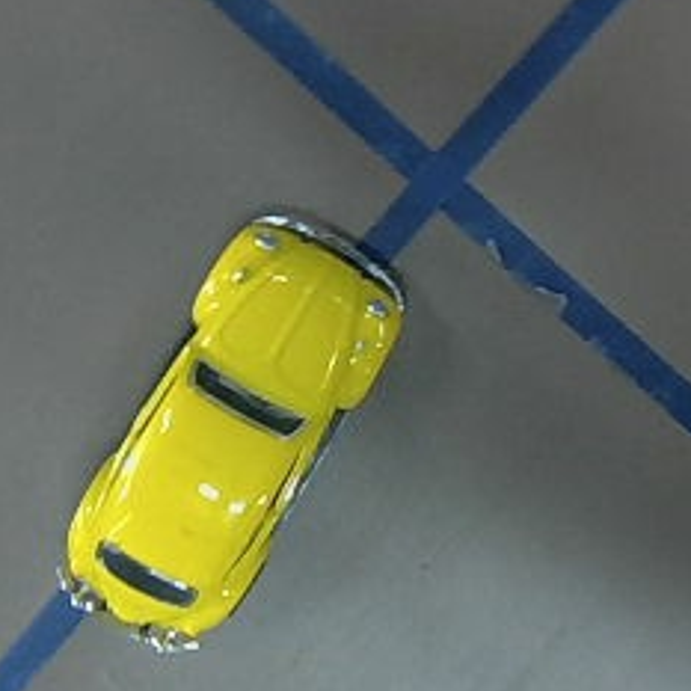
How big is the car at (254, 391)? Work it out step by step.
True size ≈ 10.6 cm
Opposite edges: (122, 623), (345, 234)
Size in the image = √((345 - 122)² + (623 - 234)²) = 448 px
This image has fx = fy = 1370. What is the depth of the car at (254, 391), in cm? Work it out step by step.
Depth = focal length · true size / size in the image = 1370 · 10.6 / 448 = 32.4 cm
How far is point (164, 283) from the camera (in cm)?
33.6
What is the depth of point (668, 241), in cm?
34.3
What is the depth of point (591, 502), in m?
0.35
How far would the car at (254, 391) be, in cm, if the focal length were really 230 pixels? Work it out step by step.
Depth = focal length · true size / size in the image = 230 · 10.6 / 448 = 5.4 cm
